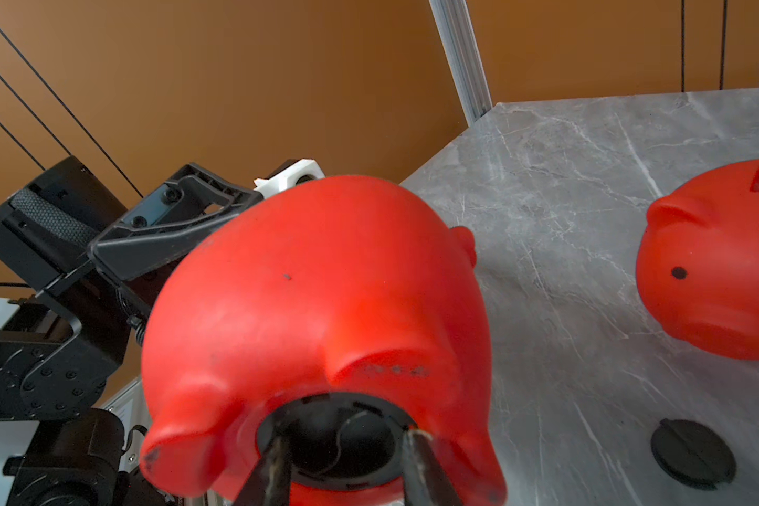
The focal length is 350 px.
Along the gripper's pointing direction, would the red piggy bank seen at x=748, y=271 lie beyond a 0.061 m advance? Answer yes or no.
Yes

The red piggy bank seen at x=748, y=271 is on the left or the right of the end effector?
Right

